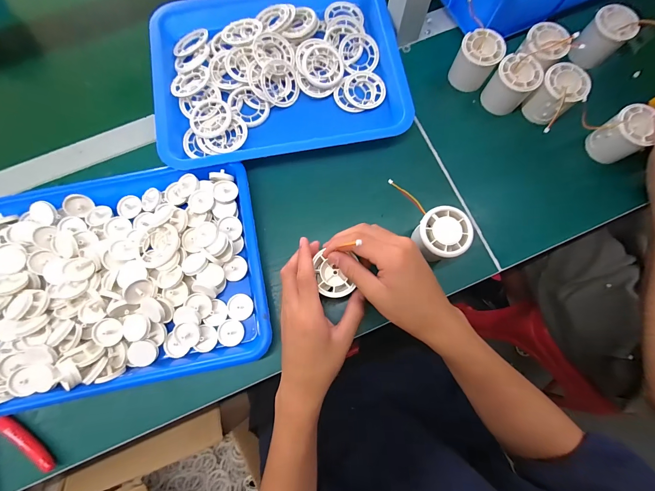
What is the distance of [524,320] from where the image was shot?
2.280 feet

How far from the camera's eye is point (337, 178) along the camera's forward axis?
0.45m

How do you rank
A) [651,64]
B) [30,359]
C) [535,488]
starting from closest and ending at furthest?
[535,488], [30,359], [651,64]

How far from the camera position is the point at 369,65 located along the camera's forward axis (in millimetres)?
428

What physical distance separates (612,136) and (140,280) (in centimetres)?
59.2

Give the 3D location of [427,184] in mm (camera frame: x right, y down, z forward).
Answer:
(140, -85, 417)

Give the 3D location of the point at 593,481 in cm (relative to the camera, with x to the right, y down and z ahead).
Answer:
(22.5, 20.0, 25.3)

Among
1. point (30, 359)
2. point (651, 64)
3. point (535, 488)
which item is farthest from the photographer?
point (651, 64)

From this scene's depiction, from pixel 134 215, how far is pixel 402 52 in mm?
445

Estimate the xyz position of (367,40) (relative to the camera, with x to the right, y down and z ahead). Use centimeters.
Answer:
(5.7, -29.6, 43.0)

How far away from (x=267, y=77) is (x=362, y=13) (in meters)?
0.19

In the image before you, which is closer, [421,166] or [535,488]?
[535,488]

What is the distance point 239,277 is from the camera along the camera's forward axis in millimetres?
372

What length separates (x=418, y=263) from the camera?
28.3 centimetres

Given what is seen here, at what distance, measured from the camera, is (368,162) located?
440 mm

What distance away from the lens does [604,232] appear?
571 millimetres

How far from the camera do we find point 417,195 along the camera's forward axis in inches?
16.75

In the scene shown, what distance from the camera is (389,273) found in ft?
0.91

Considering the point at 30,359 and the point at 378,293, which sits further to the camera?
the point at 30,359

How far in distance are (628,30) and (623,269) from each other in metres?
0.36

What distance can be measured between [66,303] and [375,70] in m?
0.50

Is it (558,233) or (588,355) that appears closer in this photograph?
(558,233)

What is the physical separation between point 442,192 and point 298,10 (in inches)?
13.07
